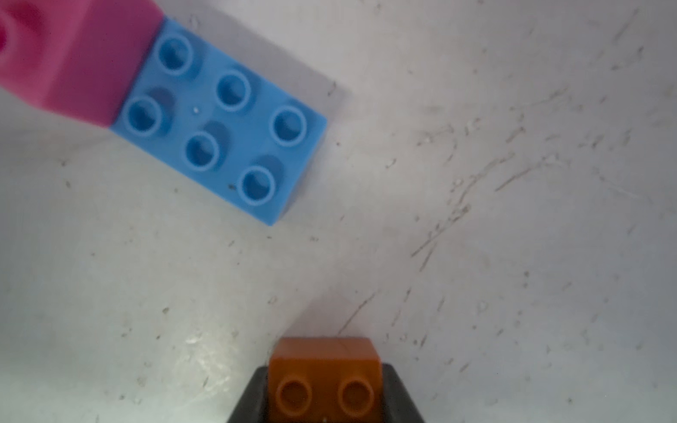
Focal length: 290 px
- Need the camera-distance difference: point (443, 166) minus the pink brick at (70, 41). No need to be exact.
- It's 2in farther away.
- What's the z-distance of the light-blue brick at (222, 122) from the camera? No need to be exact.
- Looks like 3in.
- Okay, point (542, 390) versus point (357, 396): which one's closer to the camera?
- Pretty sure it's point (357, 396).
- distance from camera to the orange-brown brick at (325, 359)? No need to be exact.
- Roughly 3in from the viewpoint.
